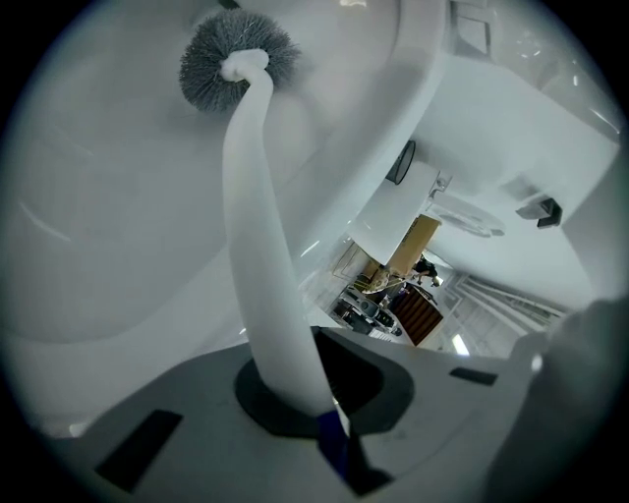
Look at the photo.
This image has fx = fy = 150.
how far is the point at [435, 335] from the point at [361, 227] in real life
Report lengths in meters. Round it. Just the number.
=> 4.1
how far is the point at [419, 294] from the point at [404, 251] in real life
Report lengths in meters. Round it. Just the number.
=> 4.2
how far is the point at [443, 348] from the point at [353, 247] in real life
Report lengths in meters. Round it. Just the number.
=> 3.3
